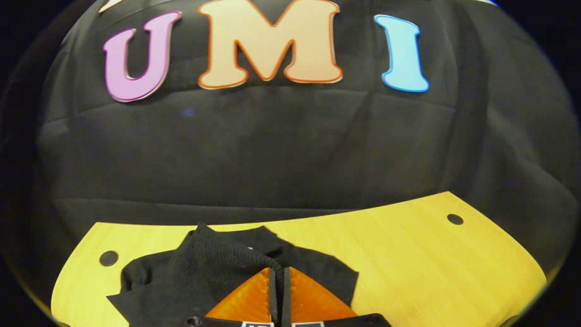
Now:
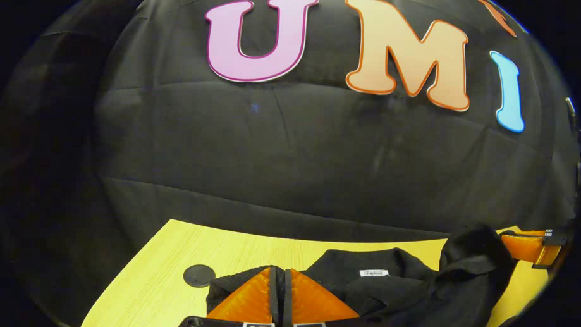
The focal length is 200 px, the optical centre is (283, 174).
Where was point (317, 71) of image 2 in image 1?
[181, 79]
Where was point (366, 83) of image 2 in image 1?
[218, 80]
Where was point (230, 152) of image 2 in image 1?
[131, 161]
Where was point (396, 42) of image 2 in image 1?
[245, 33]
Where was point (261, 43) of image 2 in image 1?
[139, 65]
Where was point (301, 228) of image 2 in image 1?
[203, 218]
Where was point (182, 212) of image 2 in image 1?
[108, 217]
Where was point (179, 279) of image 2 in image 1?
[97, 264]
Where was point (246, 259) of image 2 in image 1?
[141, 243]
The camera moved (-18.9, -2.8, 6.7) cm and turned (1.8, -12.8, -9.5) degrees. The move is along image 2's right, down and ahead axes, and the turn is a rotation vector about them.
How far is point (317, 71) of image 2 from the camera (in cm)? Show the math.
Match in image 1: (181, 79)
Lens distortion: too large to triangulate
Depth ≈ 39.1 cm
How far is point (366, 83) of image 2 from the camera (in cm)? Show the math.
Match in image 1: (218, 80)
Lens distortion: too large to triangulate
Depth ≈ 37.4 cm
